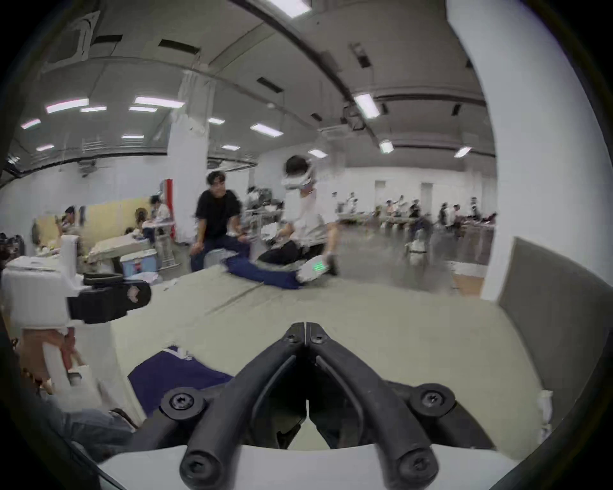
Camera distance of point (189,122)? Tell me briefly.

The distance between the lens and point (189,122) is 324.9 centimetres.

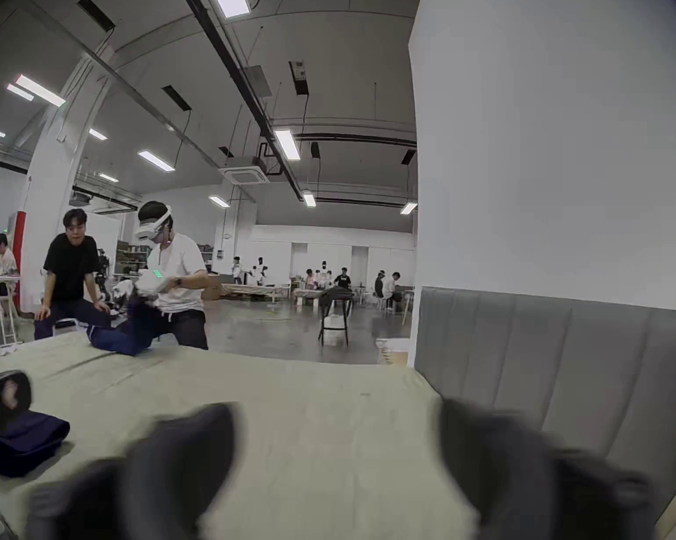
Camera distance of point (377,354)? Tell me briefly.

The distance between the lens and point (377,354) is 300.4 centimetres.

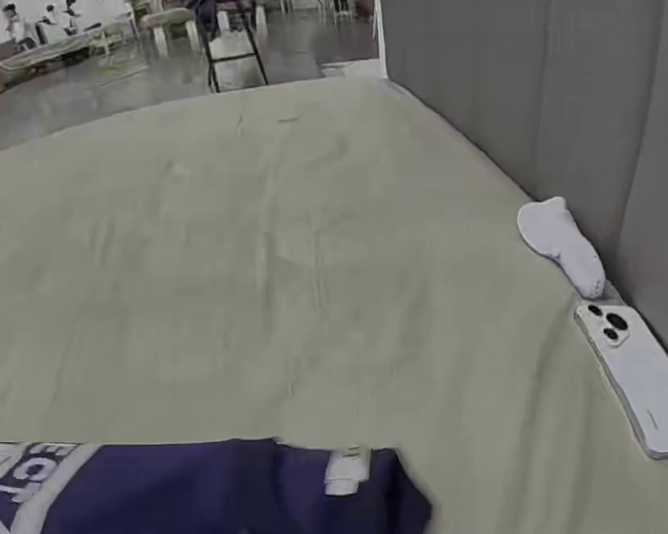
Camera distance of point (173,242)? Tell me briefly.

The distance between the lens and point (173,242) is 48.6 centimetres.

